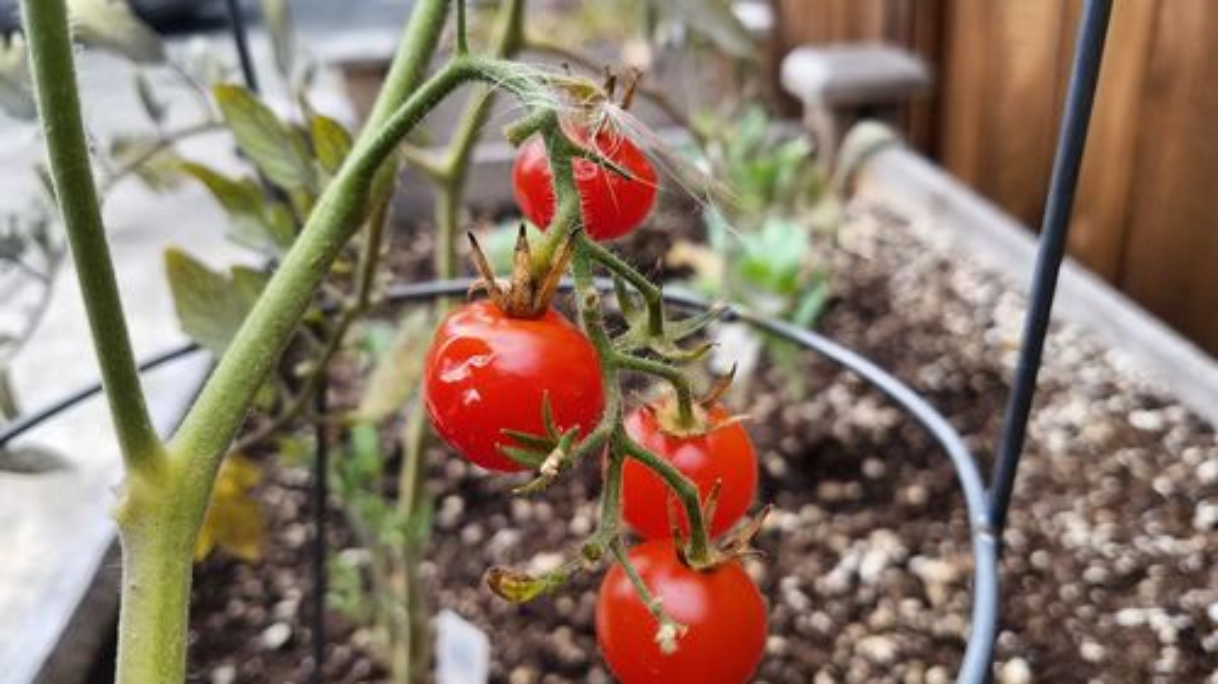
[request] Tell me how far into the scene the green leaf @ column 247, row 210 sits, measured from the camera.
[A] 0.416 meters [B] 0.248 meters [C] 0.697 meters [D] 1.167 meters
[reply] A
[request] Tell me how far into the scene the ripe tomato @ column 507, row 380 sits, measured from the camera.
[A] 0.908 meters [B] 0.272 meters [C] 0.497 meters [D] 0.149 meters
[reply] B
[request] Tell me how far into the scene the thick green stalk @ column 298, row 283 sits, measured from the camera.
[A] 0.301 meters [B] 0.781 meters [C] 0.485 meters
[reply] A
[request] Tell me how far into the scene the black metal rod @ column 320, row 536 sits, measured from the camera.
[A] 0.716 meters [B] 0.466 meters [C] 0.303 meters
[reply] B
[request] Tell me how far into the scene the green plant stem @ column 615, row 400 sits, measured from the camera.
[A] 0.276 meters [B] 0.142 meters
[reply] A
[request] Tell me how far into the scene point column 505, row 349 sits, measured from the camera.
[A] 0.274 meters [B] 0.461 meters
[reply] A
